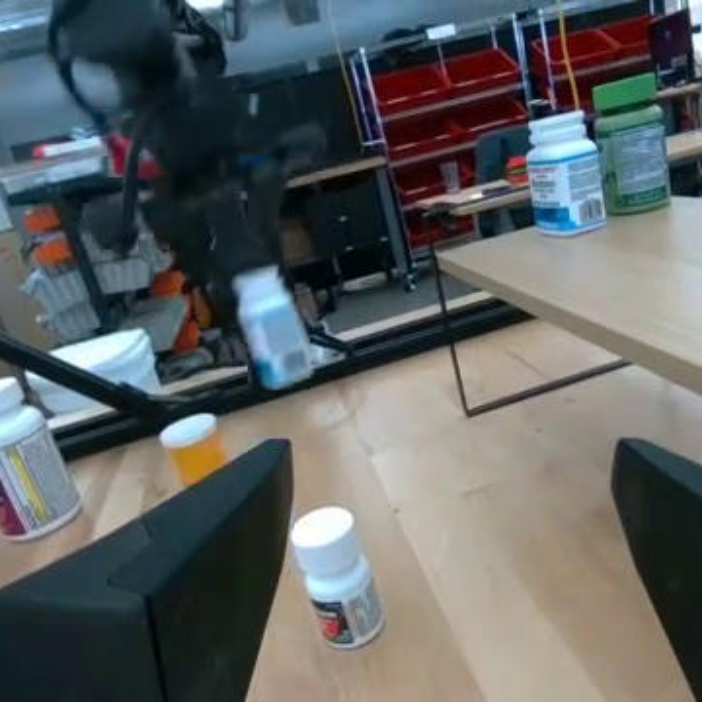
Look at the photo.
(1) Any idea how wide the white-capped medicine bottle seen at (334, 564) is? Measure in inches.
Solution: It measures about 1.3in.
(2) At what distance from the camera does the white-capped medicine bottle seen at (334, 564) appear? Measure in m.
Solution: Estimated at 0.310m.
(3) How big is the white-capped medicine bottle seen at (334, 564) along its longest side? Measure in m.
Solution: It measures roughly 0.072m.
